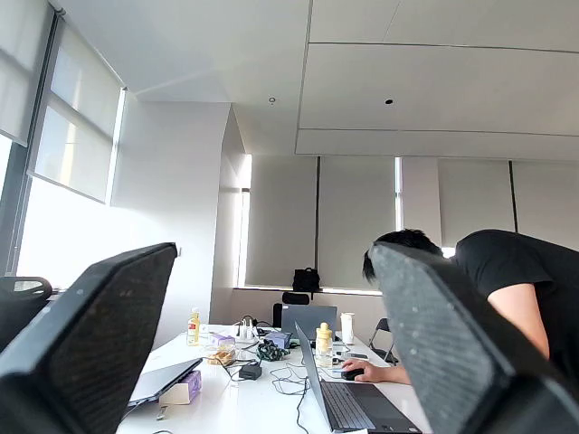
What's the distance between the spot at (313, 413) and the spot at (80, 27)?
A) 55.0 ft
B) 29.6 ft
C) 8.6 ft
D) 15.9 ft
C) 8.6 ft
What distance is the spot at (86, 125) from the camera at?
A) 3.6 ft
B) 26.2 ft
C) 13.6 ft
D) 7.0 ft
D) 7.0 ft
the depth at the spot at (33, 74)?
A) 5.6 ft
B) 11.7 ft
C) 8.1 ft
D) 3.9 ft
A) 5.6 ft
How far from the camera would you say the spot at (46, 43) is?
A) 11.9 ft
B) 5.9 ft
B) 5.9 ft
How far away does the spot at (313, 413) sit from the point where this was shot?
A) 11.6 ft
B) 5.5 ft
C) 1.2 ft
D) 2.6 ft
D) 2.6 ft
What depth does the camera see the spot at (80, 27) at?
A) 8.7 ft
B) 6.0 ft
B) 6.0 ft
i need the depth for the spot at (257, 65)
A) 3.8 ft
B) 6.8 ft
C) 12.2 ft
B) 6.8 ft
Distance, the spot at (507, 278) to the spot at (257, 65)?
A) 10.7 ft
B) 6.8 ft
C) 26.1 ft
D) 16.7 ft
B) 6.8 ft
